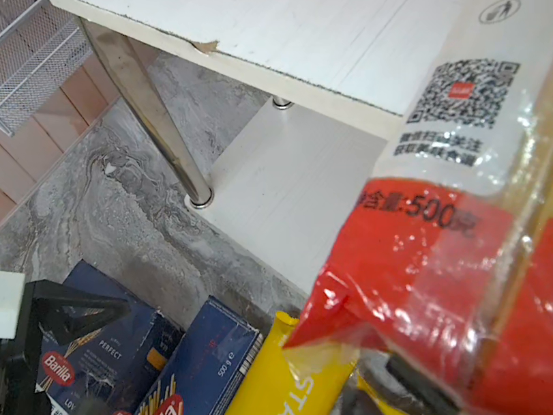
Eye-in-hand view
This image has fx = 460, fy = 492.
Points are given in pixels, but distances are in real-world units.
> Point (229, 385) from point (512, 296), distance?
39.2 centimetres
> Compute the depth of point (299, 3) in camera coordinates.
21.4 centimetres
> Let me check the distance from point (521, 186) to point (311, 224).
37.2 centimetres
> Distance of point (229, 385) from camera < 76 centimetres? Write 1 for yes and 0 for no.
1
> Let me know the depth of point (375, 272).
11.3 centimetres
